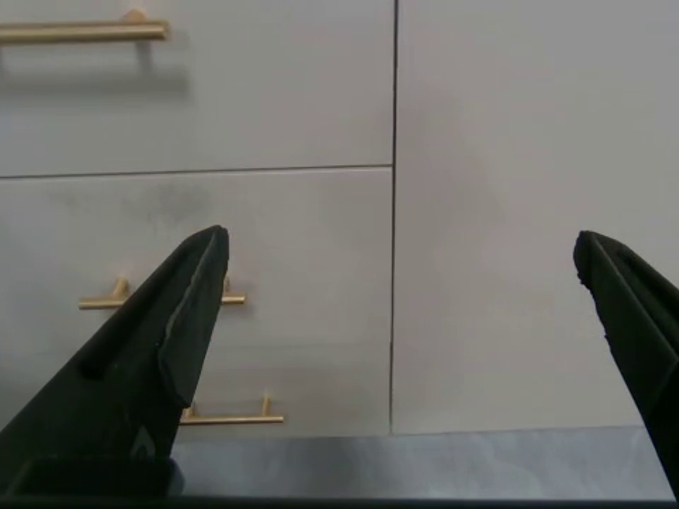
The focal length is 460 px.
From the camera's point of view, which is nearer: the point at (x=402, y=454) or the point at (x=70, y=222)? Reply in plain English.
The nearer to the camera, of the point at (x=402, y=454) and the point at (x=70, y=222), is the point at (x=70, y=222).

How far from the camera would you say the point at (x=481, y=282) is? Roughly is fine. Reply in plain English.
The point at (x=481, y=282) appears at a camera distance of 43 cm.

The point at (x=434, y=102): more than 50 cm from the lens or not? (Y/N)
N

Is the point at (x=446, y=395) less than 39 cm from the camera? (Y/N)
N

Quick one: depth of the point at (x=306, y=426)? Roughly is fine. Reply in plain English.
In camera coordinates, the point at (x=306, y=426) has a depth of 65 cm.

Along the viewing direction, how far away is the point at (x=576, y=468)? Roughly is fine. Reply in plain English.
The range from the camera to the point at (x=576, y=468) is 66 cm.

